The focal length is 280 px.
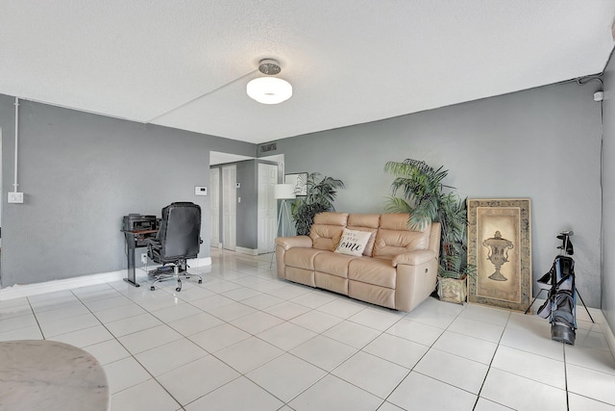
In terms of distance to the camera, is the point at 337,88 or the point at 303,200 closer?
the point at 337,88

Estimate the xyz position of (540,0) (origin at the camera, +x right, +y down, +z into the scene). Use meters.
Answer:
(1.52, -1.34, 1.84)

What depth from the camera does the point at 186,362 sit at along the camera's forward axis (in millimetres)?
2129

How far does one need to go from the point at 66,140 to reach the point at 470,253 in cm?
565

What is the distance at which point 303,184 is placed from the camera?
208 inches

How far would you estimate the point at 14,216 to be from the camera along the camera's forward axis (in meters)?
3.57

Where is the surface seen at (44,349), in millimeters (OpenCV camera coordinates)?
(-712, 390, 763)

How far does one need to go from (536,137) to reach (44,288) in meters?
6.40

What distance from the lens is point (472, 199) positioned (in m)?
3.58

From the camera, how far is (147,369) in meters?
2.04

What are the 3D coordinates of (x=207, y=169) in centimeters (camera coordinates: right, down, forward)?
(-197, -70, 552)

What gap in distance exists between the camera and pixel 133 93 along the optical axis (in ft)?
11.2

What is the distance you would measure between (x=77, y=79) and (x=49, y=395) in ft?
11.7

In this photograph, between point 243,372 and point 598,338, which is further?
point 598,338

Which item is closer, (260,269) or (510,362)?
(510,362)

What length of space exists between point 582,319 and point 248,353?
133 inches

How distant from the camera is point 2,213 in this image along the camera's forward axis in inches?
137

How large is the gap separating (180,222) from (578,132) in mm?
4847

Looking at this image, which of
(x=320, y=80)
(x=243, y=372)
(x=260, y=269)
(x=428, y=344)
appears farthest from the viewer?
(x=260, y=269)

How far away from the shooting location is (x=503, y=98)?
3400 mm

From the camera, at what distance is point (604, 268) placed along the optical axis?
106 inches

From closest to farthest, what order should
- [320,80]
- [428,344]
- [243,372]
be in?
[243,372] < [428,344] < [320,80]

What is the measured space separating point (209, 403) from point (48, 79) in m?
3.63
